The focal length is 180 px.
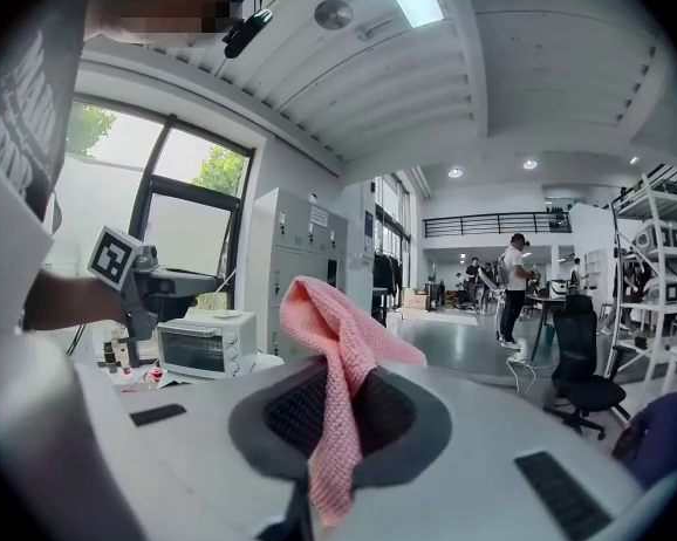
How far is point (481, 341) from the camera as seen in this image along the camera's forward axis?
6.943ft

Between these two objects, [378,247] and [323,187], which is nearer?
[323,187]

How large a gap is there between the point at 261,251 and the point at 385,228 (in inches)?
150.05

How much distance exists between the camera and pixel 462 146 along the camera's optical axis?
1.395 metres

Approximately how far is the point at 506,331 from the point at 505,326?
8.4 cm

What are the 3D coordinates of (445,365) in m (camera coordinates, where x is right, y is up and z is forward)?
(1.135, -1.026, 1.571)

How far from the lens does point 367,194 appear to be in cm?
313.0

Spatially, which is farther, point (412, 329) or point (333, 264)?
point (412, 329)

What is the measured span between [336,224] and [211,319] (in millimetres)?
1393

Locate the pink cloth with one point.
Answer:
(336, 358)

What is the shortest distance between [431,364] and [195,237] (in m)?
2.748

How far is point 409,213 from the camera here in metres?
5.896

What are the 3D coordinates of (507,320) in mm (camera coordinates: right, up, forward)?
(2328, -698, 1809)

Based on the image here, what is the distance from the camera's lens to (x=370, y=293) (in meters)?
2.213

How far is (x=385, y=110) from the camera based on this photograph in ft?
4.552

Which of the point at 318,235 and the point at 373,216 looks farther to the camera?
the point at 373,216

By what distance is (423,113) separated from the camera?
52.47 inches

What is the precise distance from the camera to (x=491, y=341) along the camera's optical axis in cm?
203.6
